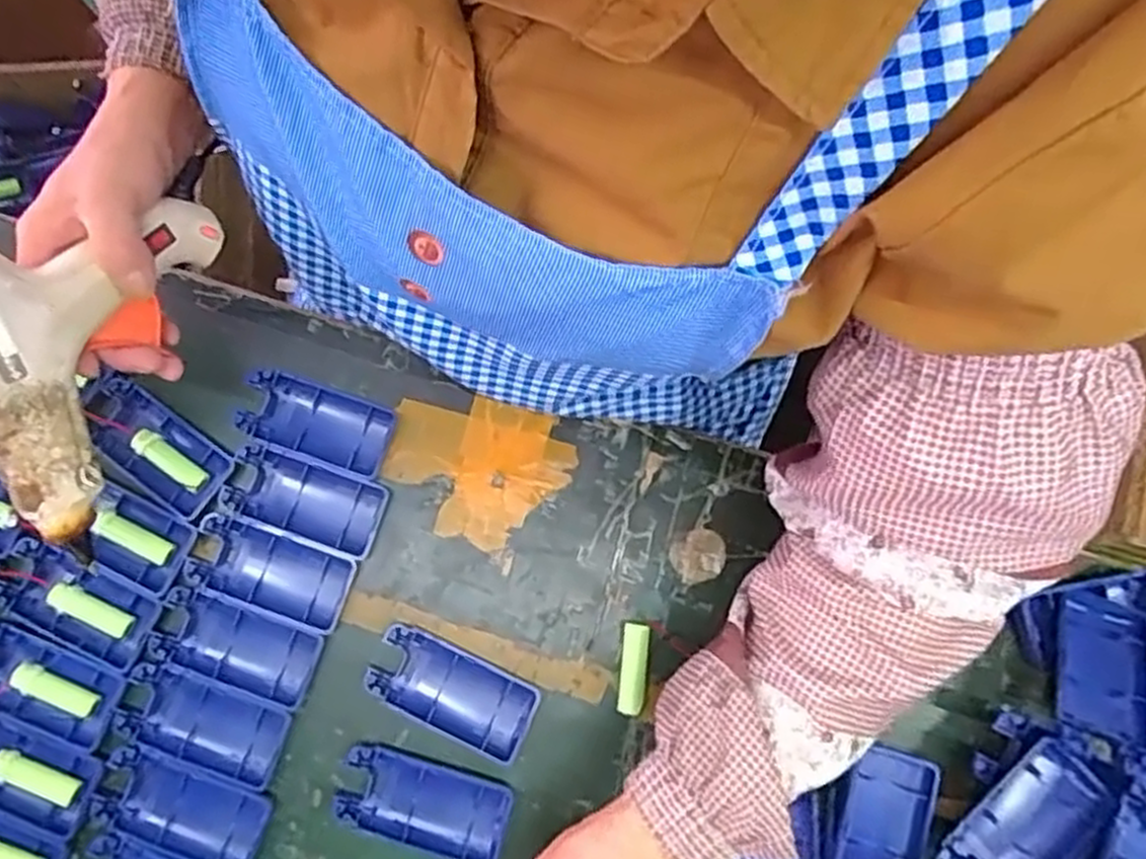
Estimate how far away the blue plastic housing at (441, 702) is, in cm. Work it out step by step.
Opposite edges: (371, 665), (522, 741)
True span ~ 9.8 cm
Span in pixels = sqrt((522 - 371)**2 + (741 - 665)**2) = 169 px
Focal length ~ 790 px
Distance = focal length * true span / span in pixels = 790 * 9.8 / 169 = 45.8 cm
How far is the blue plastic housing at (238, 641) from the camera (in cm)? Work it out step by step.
Opposite edges: (163, 618), (313, 675)
True span ~ 9.3 cm
Span in pixels = sqrt((313 - 163)**2 + (675 - 618)**2) = 160 px
Distance = focal length * true span / span in pixels = 790 * 9.3 / 160 = 45.9 cm
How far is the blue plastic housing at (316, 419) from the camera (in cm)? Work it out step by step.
Opposite edges: (248, 380), (393, 432)
True span ~ 9.4 cm
Span in pixels = sqrt((393 - 248)**2 + (432 - 380)**2) = 154 px
Distance = focal length * true span / span in pixels = 790 * 9.4 / 154 = 48.2 cm
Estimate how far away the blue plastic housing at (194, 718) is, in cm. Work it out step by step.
Opposite edges: (127, 690), (280, 753)
True span ~ 9.5 cm
Span in pixels = sqrt((280 - 127)**2 + (753 - 690)**2) = 165 px
Distance = focal length * true span / span in pixels = 790 * 9.5 / 165 = 45.5 cm
